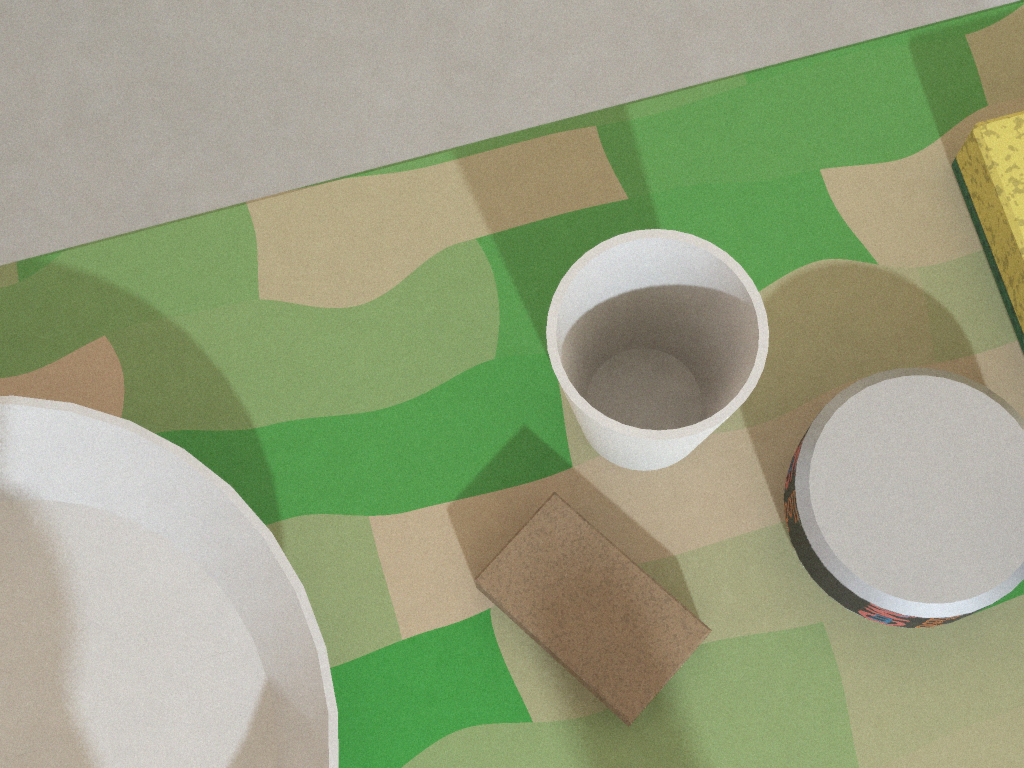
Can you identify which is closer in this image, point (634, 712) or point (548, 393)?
point (634, 712)

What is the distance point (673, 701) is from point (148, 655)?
18.2cm

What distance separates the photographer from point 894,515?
0.484 meters

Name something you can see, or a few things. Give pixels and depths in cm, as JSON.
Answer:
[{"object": "cup", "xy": [655, 344], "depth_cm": 53.2}]

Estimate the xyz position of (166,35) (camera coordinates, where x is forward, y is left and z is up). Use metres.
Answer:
(1.430, 0.335, 0.338)

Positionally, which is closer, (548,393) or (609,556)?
(609,556)

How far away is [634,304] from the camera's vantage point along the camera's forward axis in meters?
0.502

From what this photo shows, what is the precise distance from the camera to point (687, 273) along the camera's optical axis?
0.477 meters

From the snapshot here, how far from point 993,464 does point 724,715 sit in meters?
0.123

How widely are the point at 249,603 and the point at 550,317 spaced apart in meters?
0.148

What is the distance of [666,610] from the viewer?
1.617ft

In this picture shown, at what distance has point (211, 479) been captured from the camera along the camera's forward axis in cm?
48.5

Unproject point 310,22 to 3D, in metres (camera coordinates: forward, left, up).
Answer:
(1.429, 0.195, 0.350)

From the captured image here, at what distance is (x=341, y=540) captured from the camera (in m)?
0.524

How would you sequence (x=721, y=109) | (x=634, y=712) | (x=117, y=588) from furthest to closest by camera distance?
(x=721, y=109)
(x=117, y=588)
(x=634, y=712)

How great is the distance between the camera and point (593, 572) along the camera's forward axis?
1.632 ft

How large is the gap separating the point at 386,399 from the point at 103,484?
0.340 ft

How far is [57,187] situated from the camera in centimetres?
138.9
